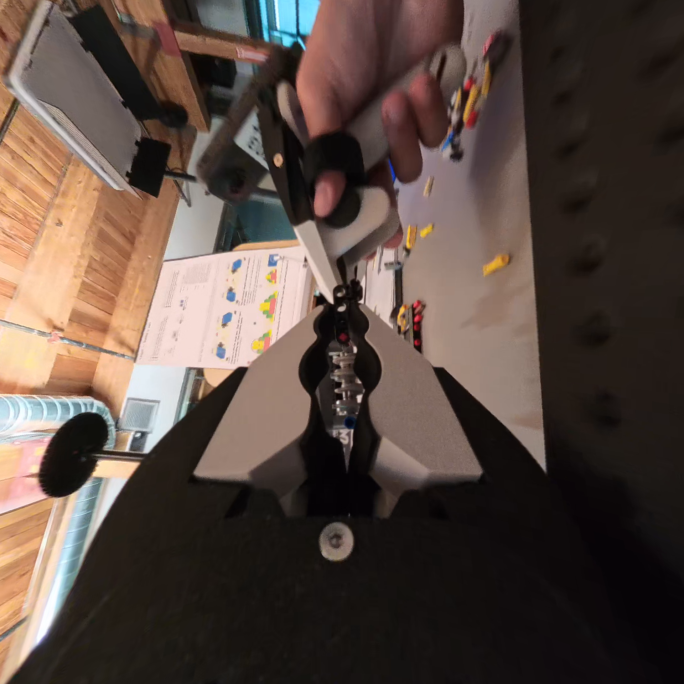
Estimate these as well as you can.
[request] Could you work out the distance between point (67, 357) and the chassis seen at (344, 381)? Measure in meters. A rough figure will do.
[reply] 4.28 metres
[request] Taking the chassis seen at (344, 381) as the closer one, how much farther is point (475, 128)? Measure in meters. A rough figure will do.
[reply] 0.06 metres
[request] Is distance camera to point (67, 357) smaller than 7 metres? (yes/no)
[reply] yes
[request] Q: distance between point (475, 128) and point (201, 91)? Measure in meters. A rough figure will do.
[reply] 5.83 metres
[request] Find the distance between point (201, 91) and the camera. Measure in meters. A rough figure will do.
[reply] 4.26 metres
